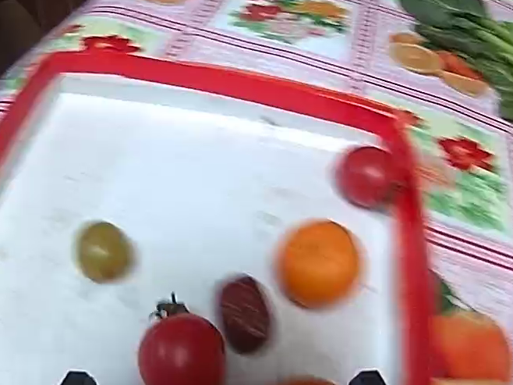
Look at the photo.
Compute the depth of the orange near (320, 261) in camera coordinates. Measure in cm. Depth: 18.1 centimetres.
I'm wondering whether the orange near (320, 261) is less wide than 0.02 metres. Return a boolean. False
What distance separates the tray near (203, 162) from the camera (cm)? Depth: 24.1 centimetres.
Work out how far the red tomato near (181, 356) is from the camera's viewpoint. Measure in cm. I'd estimate 16.1 centimetres.
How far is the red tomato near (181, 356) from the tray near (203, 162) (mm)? That's roughly 114 millimetres.
